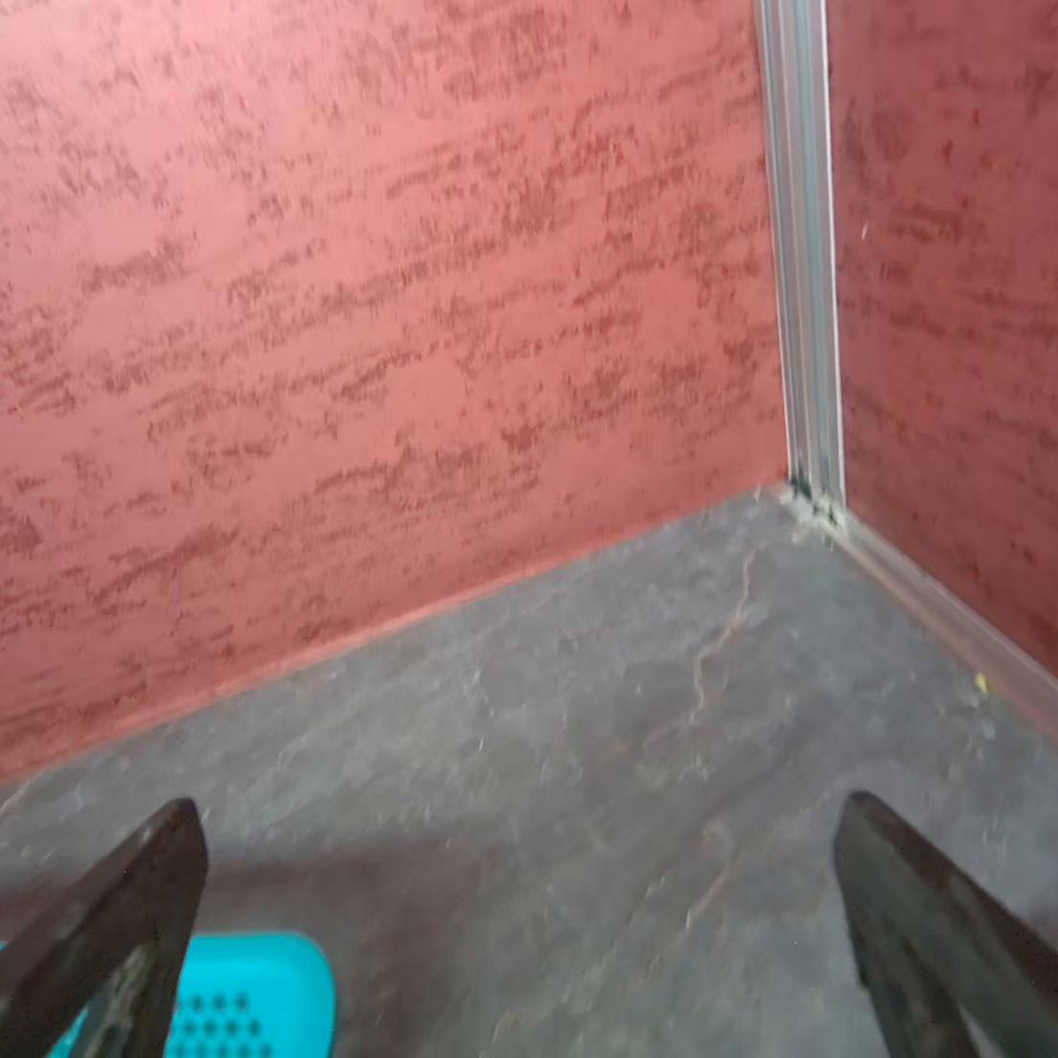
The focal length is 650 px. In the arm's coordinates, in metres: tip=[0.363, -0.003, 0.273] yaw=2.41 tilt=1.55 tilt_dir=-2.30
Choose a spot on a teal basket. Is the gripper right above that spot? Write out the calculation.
Teal basket: pixel (256, 992)
Where the gripper would land: below the picture
Gap right in the picture ≈ -0.161 m
Gap up in the picture ≈ 0.076 m
Picture right, in the arm's axes = (cos(yaw), sin(yaw)) = (cos(2.41), sin(2.41)) = (-0.744, 0.668)
Picture up, in the arm's axes = (-sin(yaw), cos(yaw)) = (-0.668, -0.744)
Move = gap right × picture right + gap up × picture up = -0.161 × (-0.744, 0.668) + 0.076 × (-0.668, -0.744) = (0.069, -0.164) m
New position = tip + move = (0.363, -0.003) + (0.069, -0.164) = (0.432, -0.167) m
Length of the move = √(0.069² + (-0.164)²) = 0.178 m
Lined up (within 0.02 m)? 0.178 ≥ 0.02, so no
